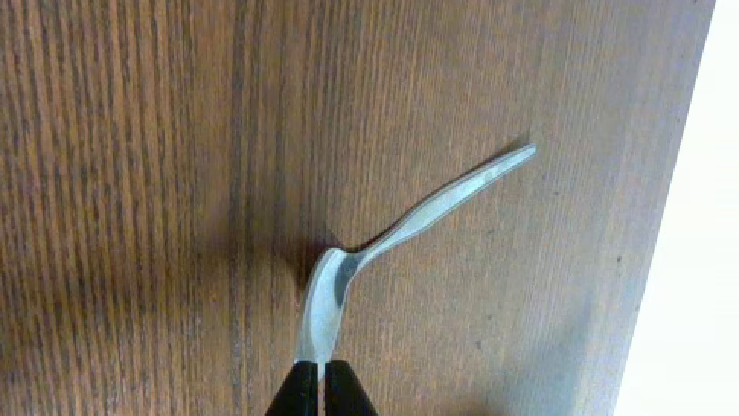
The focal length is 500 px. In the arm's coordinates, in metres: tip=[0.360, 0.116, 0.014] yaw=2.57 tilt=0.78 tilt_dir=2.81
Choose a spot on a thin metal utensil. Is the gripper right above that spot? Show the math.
Thin metal utensil: pixel (340, 264)
Spot straight below the gripper: (240, 332)
Error right in the picture ~ 0.032 m
Error up in the picture ~ 0.009 m
Picture right, in the arm's axes = (cos(yaw), sin(yaw)) = (cos(2.57), sin(2.57)) = (-0.841, 0.541)
Picture up, in the arm's axes = (-sin(yaw), cos(yaw)) = (-0.541, -0.841)
Move = error right * picture right + error up * picture up = 0.032 * (-0.841, 0.541) + 0.009 * (-0.541, -0.841) = (-0.032, 0.010) m
New position = tip + move = (0.360, 0.116) + (-0.032, 0.010) = (0.328, 0.126) m
Distance to move = sqrt((-0.032)**2 + 0.010**2) = 0.034 m
Lined up (within 0.02 m)? 0.034 >= 0.02, so no
